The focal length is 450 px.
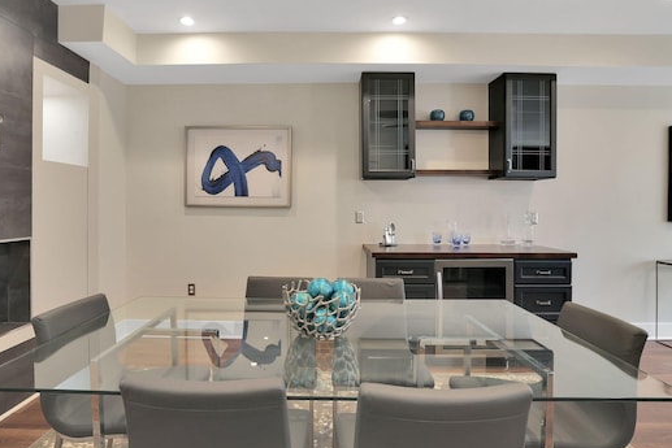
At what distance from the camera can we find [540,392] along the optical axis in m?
1.35

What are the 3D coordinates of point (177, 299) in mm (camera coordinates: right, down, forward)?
(-894, 423, 2537)

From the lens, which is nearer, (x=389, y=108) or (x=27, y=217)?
(x=27, y=217)

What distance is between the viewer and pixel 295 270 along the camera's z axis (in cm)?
422

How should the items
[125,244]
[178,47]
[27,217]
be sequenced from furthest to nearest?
[125,244] → [178,47] → [27,217]

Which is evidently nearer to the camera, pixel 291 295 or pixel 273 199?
pixel 291 295

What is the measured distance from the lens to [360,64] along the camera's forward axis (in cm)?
359

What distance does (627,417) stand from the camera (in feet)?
5.10

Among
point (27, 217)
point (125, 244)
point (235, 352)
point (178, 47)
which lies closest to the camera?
point (235, 352)

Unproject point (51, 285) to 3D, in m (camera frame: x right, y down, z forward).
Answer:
(-1.95, 0.42, 3.06)

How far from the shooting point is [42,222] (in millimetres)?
2951

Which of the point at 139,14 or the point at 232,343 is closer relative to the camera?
the point at 232,343

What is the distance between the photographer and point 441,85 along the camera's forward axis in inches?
163

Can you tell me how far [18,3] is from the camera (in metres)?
2.68

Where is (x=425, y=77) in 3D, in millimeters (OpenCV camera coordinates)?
(779, -1283, 3957)

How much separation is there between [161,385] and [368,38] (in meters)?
3.18

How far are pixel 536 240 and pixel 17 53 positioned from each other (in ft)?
14.1

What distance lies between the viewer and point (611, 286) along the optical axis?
170 inches

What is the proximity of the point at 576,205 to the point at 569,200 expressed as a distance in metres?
0.08

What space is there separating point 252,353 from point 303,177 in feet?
8.76

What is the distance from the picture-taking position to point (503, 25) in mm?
3446

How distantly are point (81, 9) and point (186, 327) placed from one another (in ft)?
8.06

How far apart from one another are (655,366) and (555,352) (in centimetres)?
256
